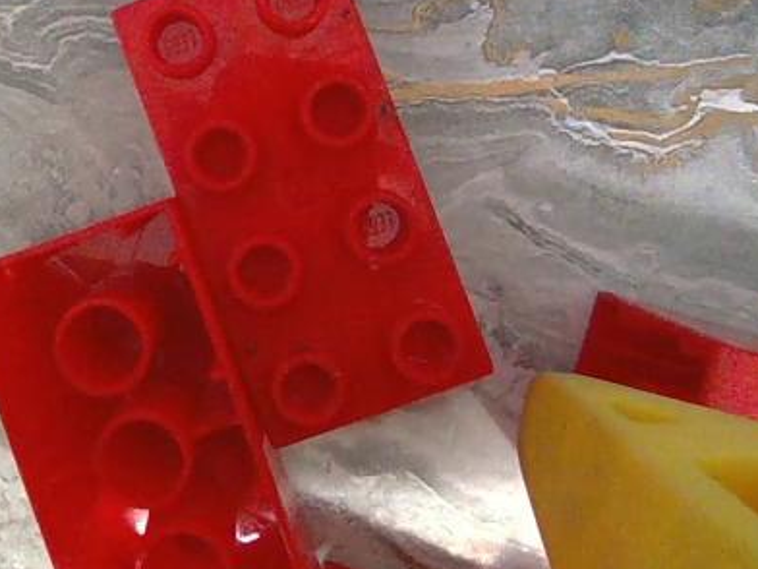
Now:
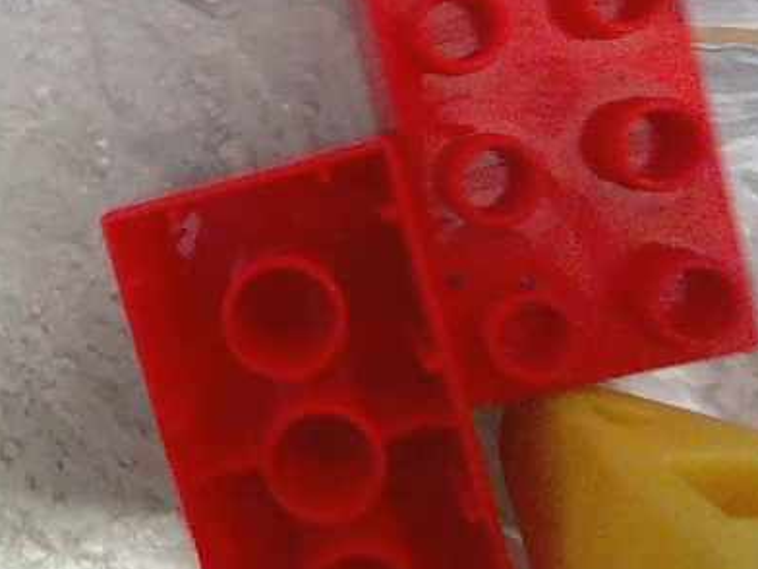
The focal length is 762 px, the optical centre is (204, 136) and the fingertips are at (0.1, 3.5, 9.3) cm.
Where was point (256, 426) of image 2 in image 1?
[91, 437]
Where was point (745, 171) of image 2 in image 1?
[486, 198]
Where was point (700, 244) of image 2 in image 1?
[430, 299]
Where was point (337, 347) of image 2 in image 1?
[146, 366]
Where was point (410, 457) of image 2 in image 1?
[218, 451]
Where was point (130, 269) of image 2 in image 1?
out of view
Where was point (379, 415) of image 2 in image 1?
[185, 419]
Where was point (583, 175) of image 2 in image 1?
[331, 256]
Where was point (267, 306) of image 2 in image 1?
[91, 337]
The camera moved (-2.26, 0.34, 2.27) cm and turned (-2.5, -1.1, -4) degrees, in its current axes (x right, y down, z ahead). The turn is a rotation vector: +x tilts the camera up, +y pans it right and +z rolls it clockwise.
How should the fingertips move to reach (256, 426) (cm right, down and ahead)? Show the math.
Same point in image 1: (91, 437)
Lens distortion: small
Without the rotation = (91, 437) rotated by (2.5, 1.1, 4) degrees = (88, 391)
Parallax in x = 88 - 256 = -168 px
Pixels from centre = 88 - 204 = -116 px
Depth = (focal length × move right - pixels from centre × move ahead) / parallax = (762 × (-2.26) - (-116) × 2.27) / (-168) = (-1722.12 - (-263.32)) / (-168) = -1458.8 / (-168) = 8.7 cm
Right of the camera = (x - centre x) × depth / focal length = (256 - 204) × 8.7 / 762 = 0.6 cm
Down from the camera = (y - centre y) × depth / focal length = (426 - 136) × 8.7 / 762 = 3.3 cm
From the fingertips = (right, down, depth) - fingertips = (0.6, 3.3, 8.7) - (0.1, 3.5, 9.3) = (0.5, -0.2, -0.6) cm
If I closed now, would that point be between the fingertips? yes
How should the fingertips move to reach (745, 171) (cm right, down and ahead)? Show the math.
Same point in image 1: (486, 198)
Lens distortion: small
Without the rotation = (486, 198) rotated by (2.5, 1.1, 4) degrees = (498, 185)
Parallax in x = 498 - 745 = -247 px
Pixels from centre = 498 - 204 = 294 px
Depth = (focal length × move right - pixels from centre × move ahead) / parallax = (762 × (-2.26) - 294 × 2.27) / (-247) = (-1722.12 - 667.38) / (-247) = -2389.5 / (-247) = 9.7 cm
Right of the camera = (x - centre x) × depth / focal length = (745 - 204) × 9.7 / 762 = 6.9 cm
Down from the camera = (y - centre y) × depth / focal length = (171 - 136) × 9.7 / 762 = 0.4 cm
From the fingertips = (right, down, depth) - fingertips = (6.9, 0.4, 9.7) - (0.1, 3.5, 9.3) = (6.8, -3.1, 0.4) cm
If I closed now, would that point be between the fingertips? no
